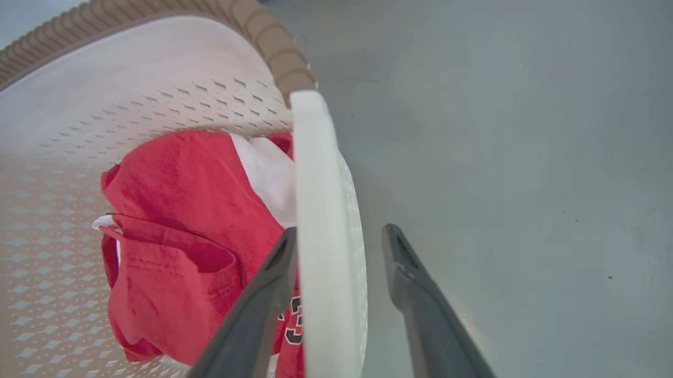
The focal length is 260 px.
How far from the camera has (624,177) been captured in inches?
5.85

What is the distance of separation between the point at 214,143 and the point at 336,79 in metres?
0.115

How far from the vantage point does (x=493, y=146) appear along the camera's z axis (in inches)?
6.82

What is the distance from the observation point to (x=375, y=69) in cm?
20.3

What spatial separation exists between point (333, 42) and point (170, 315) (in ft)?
0.771

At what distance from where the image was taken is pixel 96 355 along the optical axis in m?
0.188

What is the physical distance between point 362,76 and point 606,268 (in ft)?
0.680

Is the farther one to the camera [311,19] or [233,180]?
[311,19]

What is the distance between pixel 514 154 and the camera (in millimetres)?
169

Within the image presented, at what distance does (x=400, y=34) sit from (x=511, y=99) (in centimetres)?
9.5

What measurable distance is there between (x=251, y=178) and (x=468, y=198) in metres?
0.142

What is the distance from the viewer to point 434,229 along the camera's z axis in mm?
183

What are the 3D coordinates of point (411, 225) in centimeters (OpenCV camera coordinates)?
(5.5, 2.6, 18.8)

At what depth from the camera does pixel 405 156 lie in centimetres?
19.2

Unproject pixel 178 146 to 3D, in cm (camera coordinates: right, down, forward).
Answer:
(-9.6, -2.7, 15.5)

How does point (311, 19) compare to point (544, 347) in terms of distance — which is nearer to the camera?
point (544, 347)

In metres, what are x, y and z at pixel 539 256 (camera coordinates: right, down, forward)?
(0.129, 0.042, 0.161)

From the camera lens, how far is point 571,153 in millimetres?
158

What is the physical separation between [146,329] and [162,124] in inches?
5.19

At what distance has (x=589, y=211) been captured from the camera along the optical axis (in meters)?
0.154
